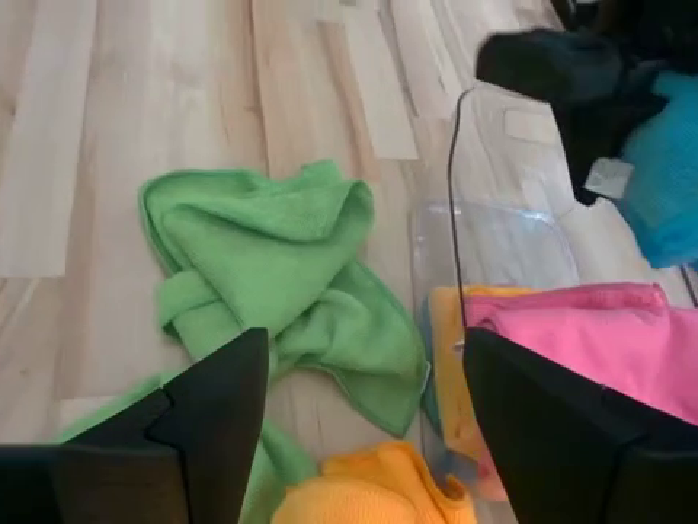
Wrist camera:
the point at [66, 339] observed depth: 27.5 centimetres
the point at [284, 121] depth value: 40.2 centimetres
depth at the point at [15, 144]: 32.5 centimetres
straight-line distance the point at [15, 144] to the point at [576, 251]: 45.8 centimetres
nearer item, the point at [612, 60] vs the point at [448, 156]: the point at [612, 60]
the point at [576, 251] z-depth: 42.5 centimetres
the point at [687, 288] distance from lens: 43.9 centimetres
